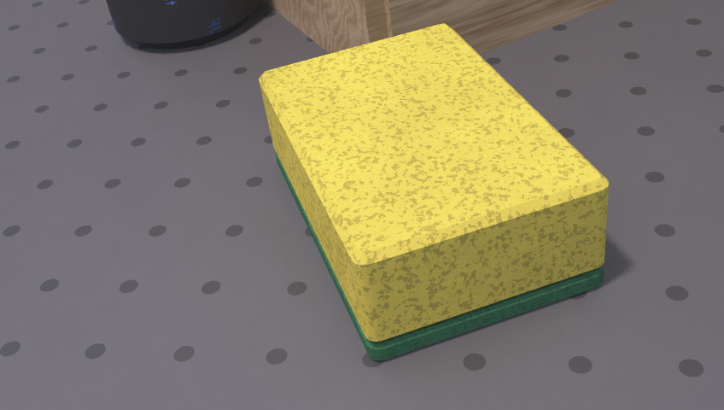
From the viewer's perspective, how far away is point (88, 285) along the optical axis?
261 millimetres

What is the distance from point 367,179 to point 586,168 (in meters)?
0.055

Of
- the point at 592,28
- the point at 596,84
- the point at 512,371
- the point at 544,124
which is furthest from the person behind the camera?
the point at 592,28

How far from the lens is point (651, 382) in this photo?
8.14 inches

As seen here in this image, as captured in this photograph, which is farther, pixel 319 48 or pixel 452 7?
pixel 319 48

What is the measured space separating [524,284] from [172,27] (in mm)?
213

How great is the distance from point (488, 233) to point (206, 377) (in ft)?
0.269

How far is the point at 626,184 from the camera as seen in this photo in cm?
26.7

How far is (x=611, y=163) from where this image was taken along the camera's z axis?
0.908 ft

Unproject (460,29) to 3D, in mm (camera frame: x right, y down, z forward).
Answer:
(38, -67, 333)

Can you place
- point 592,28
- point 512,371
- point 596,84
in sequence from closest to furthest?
point 512,371 < point 596,84 < point 592,28

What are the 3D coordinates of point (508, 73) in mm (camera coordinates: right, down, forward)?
(56, -50, 330)

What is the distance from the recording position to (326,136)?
0.801 feet

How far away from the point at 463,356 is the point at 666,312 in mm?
54

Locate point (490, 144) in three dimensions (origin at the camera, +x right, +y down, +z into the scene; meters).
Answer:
(0.034, -0.016, 0.231)

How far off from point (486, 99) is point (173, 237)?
106 mm

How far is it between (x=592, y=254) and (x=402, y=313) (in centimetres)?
5.3

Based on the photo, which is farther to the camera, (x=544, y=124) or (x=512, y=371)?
(x=544, y=124)

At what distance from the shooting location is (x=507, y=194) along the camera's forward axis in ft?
0.699

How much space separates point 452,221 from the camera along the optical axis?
0.680 ft

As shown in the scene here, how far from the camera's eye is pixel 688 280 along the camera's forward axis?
232 millimetres

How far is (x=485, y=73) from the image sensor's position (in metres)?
0.261
